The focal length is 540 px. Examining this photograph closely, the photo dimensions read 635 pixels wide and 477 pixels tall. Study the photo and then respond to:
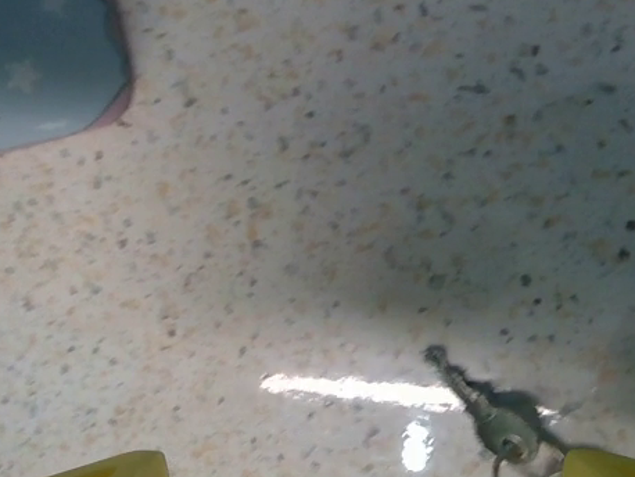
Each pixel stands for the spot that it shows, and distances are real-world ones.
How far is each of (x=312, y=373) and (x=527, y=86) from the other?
0.08 m

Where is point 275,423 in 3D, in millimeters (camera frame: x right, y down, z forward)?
(-11, 47, 136)

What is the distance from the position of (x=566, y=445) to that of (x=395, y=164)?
2.65 inches

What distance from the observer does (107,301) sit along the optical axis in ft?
0.50

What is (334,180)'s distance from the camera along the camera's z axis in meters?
0.12

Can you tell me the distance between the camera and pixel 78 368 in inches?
6.46

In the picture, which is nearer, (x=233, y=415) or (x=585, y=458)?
(x=585, y=458)

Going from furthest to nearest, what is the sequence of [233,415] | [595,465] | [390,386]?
[233,415] → [390,386] → [595,465]

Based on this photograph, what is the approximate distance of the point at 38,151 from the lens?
6.09 inches

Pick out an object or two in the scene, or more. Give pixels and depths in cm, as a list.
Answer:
- key (481,406): 11.1 cm
- pastel cartoon tin (7,49): 10.7 cm

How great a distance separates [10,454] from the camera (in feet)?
0.62

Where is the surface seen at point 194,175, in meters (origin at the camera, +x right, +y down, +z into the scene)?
(-0.029, -0.015, 0.133)

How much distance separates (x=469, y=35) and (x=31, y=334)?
151mm

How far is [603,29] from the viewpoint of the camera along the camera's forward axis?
91mm

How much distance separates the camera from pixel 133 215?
144 millimetres

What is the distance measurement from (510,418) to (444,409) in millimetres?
14

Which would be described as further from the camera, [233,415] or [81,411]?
[81,411]

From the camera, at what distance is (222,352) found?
0.14 meters
